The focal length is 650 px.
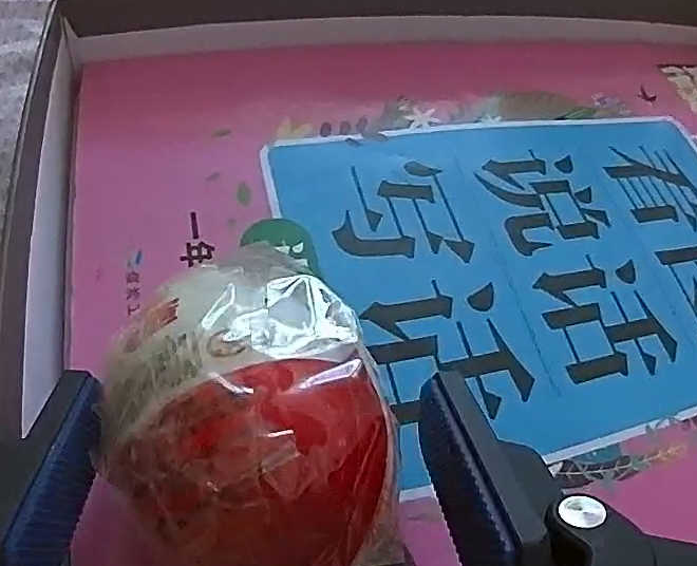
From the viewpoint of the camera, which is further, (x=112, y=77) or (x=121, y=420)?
(x=112, y=77)

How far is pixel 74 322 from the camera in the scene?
150 mm

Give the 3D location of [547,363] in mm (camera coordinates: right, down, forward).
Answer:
(52, 21, 163)

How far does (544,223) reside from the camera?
7.54 inches

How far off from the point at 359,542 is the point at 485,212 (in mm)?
121

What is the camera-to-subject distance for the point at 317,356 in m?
0.092

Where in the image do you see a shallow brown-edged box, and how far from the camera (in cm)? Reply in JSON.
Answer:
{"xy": [34, 167], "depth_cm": 15.1}

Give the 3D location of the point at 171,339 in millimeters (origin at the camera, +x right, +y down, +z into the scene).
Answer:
(-26, 9, 95)

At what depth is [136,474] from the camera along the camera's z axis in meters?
0.095

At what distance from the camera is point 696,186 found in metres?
0.213

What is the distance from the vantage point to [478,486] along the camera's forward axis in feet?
0.286

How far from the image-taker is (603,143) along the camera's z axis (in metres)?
0.218

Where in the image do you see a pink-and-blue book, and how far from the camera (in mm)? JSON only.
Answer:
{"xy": [542, 232], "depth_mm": 189}

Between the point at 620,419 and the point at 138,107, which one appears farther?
the point at 138,107

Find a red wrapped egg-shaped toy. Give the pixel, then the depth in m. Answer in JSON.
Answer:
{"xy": [266, 451], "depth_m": 0.084}

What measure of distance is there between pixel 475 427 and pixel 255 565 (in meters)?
0.039

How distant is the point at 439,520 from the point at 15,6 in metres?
0.232

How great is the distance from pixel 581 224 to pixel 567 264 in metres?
0.018

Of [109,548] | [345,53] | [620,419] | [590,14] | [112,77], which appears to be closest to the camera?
[109,548]

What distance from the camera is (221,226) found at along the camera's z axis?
0.176 metres
